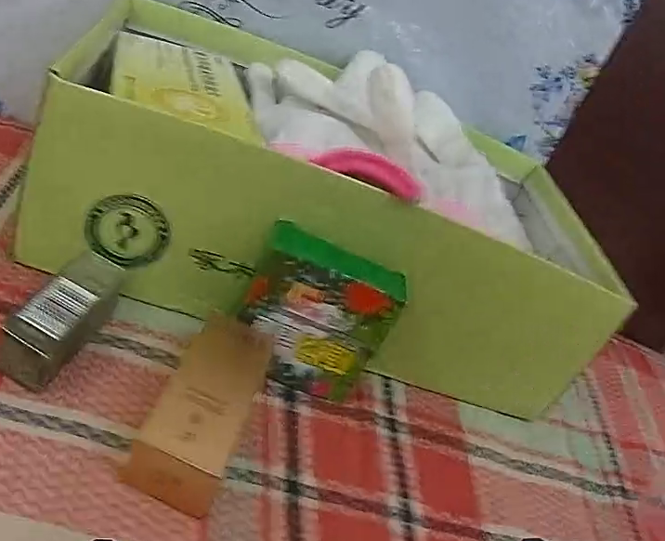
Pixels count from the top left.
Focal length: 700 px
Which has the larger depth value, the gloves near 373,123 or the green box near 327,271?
gloves
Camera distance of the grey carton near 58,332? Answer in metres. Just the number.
0.225
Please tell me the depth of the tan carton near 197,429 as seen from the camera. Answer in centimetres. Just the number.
21.8
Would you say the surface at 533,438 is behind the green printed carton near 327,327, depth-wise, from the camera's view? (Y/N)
Y
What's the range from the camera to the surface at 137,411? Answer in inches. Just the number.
9.6
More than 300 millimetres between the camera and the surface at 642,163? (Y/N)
Y
